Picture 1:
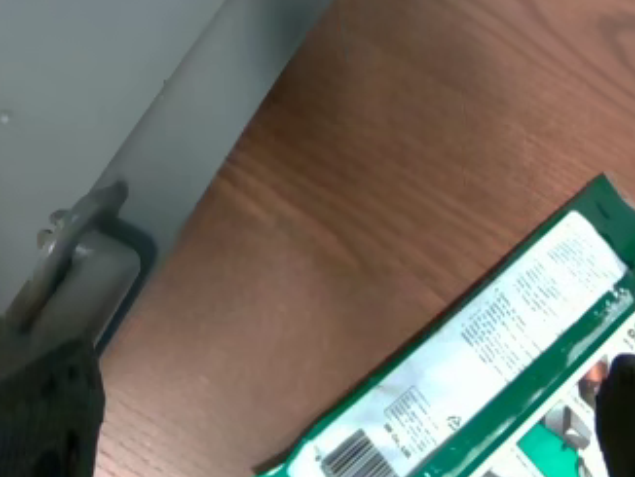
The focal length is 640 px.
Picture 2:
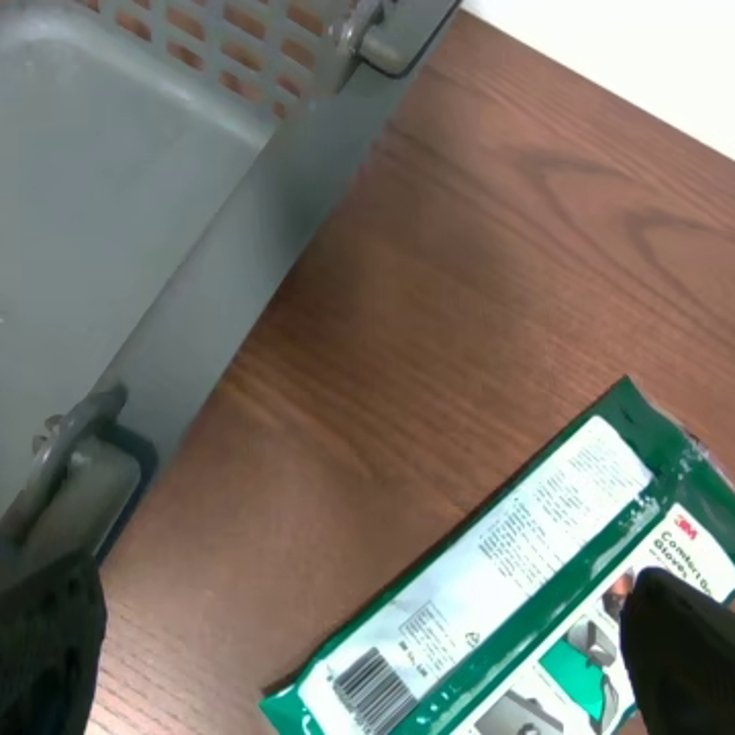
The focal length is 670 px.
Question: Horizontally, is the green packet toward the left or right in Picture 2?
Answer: Right

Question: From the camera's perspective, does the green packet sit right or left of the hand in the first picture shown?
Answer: Right

